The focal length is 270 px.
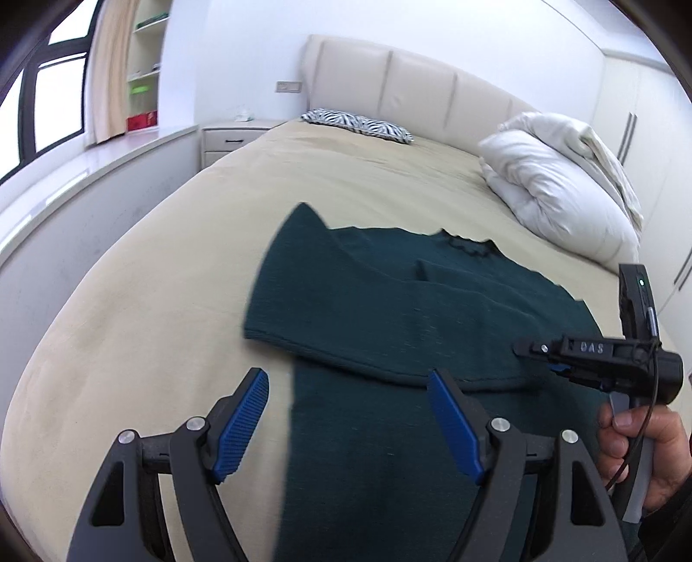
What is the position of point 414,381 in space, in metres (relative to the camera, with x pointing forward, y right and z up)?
(0.166, 0.044, -0.054)

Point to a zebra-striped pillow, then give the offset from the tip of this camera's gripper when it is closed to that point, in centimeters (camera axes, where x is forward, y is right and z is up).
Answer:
(359,123), offset (91.5, 5.7, 85.5)

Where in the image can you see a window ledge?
[87,173]

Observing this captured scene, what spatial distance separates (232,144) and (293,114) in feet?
1.479

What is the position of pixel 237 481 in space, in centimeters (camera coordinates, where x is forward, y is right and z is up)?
(10.6, -5.8, -9.5)

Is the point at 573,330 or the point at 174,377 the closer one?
the point at 174,377

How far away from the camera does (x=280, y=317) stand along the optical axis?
0.180 meters

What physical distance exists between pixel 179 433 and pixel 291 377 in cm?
9.9

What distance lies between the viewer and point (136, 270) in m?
0.200

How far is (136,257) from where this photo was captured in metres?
0.213

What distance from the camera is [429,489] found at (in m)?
0.118

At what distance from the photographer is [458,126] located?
123.2 cm

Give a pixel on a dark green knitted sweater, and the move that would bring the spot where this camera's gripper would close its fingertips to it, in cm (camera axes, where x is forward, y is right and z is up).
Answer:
(389,303), offset (8.4, 3.5, 3.1)

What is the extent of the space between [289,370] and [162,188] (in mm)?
1370

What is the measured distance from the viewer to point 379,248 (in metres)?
0.287

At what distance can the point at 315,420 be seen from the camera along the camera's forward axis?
5.42 inches

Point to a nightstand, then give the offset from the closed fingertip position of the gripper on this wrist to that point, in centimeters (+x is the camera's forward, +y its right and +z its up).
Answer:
(229,138), offset (106.4, -66.4, 94.1)

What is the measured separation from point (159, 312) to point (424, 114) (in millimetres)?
1608

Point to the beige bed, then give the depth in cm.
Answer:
[152, 303], 17.7 cm

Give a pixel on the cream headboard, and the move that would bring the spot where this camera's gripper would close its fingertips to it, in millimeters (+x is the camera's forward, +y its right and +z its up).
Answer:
[411, 78], offset (947, 361, 1279)

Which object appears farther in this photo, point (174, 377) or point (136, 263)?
point (136, 263)

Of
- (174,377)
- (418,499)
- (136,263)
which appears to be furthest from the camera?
(136,263)

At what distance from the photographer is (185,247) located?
23.8cm
